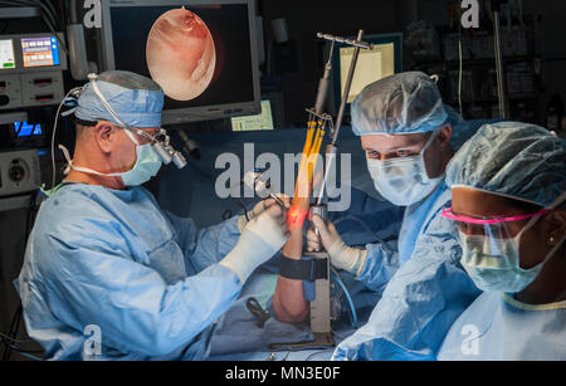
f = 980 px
What's the spatial distance between the surgeon in blue gown @ (130, 244) and the latex glove @ (257, 243) in m?
Answer:
0.26
Would the surgeon in blue gown @ (130, 244) make it through a 0.3 m-wide passage? Return a boolean.
Answer:
false
Okay, and how long is the surgical mask @ (136, 171) in m?
Answer:
0.19
Tell me which of the eyeglasses @ (489, 219) and the surgeon in blue gown @ (130, 244) is more distant from the lens.
Answer:
surgeon in blue gown
how long is the eyeglasses @ (489, 219)
Report lengths in m.
Answer:
0.19
